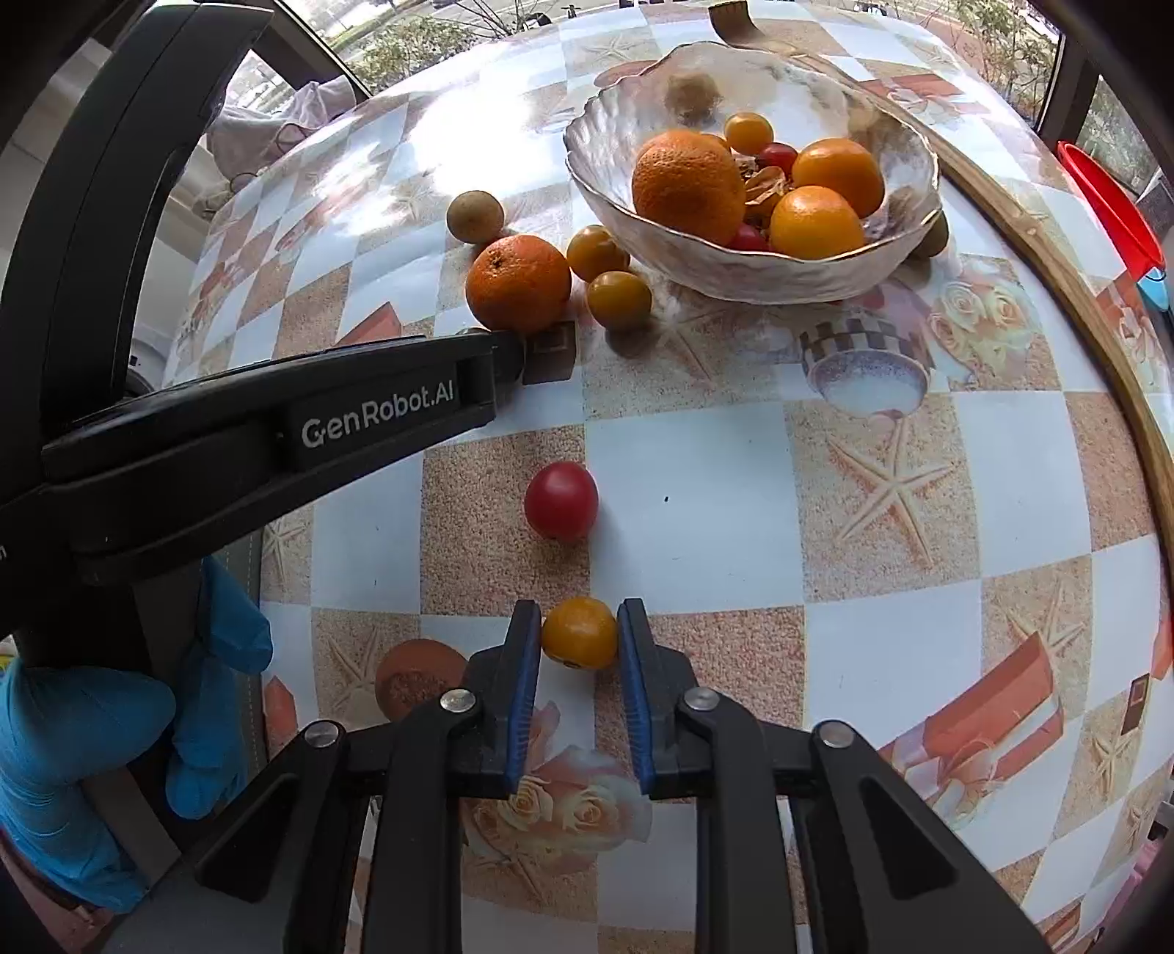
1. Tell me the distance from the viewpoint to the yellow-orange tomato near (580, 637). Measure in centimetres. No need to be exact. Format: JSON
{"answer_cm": 12}
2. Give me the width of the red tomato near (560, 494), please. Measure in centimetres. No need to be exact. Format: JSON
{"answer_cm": 2}
